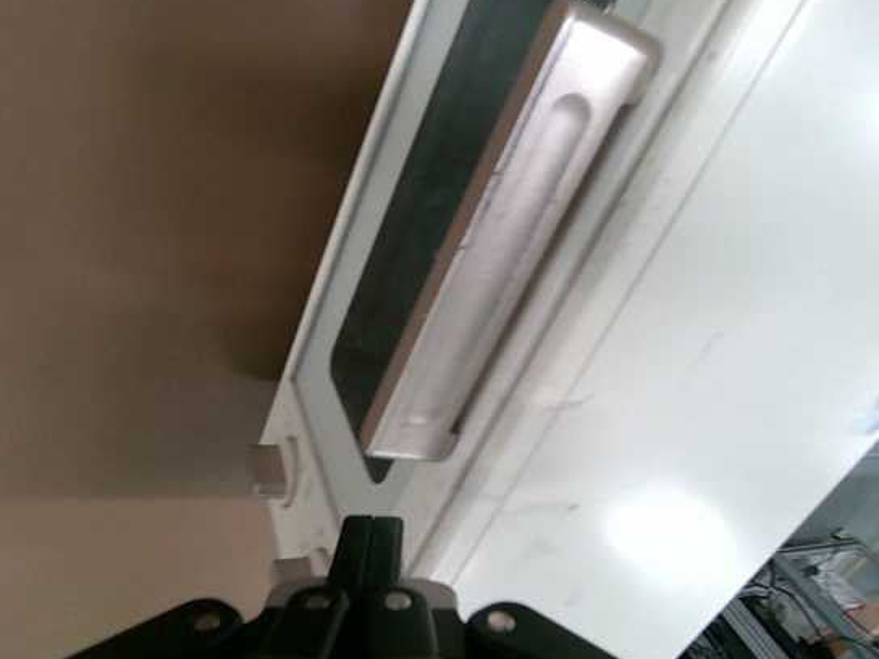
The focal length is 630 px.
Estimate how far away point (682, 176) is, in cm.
14.6
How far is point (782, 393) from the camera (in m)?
0.218
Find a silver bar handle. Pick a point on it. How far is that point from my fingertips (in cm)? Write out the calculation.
Where the fingertips would meet: at (381, 541), depth ~ 15.5 cm
Silver bar handle: at (511, 246), depth ~ 15.9 cm
Ahead = object depth - fingertip depth = 15.9 - 15.5 = 0.4 cm
Right of the fingertips ~ 3.3 cm
Down from the fingertips ~ -7.4 cm
Distance = sqrt(ahead**2 + right**2 + down**2) = sqrt(0.4**2 + 3.3**2 + (-7.4)**2) = 8.1 cm
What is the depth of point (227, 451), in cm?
41.5
